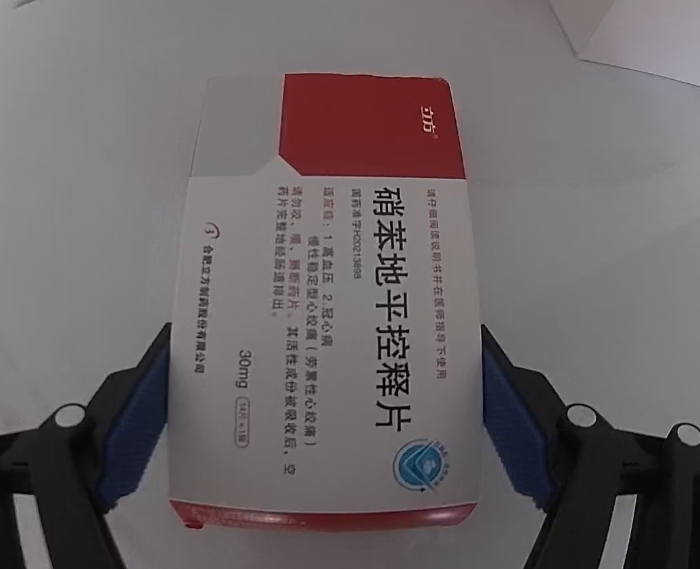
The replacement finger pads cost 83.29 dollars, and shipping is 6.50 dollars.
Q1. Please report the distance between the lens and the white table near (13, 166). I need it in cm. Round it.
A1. 16

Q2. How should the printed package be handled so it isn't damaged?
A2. Grip it gently by its sides so the thin card doesn't get crushed.

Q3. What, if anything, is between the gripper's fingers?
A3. A white and red medicine box with Chinese writing is between the gripper's fingers.

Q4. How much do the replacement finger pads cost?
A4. The replacement finger pads cost 83.29 dollars.

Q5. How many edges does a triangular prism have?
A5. A triangular prism has nine edges.

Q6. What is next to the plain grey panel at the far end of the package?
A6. A red panel

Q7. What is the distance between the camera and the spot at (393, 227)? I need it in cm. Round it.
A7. 11

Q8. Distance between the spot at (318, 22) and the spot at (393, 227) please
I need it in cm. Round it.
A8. 15

